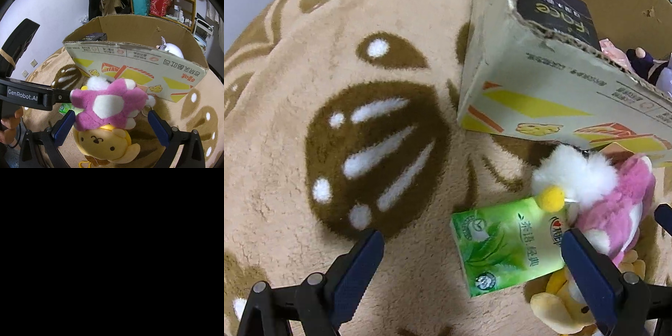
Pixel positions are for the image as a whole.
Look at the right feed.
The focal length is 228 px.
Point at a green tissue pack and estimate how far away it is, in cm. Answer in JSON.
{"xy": [505, 243], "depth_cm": 12.6}
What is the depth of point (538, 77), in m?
0.081
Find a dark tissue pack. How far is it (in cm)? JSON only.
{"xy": [554, 11], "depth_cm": 8.3}
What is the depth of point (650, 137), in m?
0.118
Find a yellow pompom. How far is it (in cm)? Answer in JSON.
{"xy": [551, 199], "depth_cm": 12.5}
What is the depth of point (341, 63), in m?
0.147
